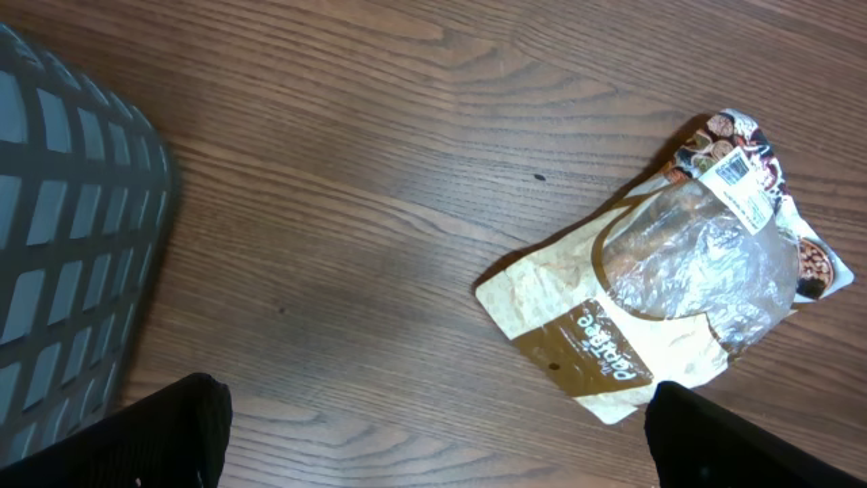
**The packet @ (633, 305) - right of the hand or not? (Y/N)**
Y

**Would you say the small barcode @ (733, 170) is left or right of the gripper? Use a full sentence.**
To line up with the small barcode @ (733, 170), the gripper must shift right.

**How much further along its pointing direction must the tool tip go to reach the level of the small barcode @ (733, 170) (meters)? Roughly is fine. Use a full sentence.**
To be level with the small barcode @ (733, 170), the gripper must still advance 0.21 meters.

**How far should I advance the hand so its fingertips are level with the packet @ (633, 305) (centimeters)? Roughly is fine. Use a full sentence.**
The approach-axis offset between the TCP and the packet @ (633, 305) is 16 centimeters.

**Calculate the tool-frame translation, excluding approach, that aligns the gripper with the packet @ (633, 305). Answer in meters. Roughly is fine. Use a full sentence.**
The alignment correction needed for the packet @ (633, 305) in the gripper's frame is 0.13 meters to the right and 0.08 meters down.

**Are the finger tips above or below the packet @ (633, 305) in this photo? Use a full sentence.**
In the photo, the finger tips are below the packet @ (633, 305).

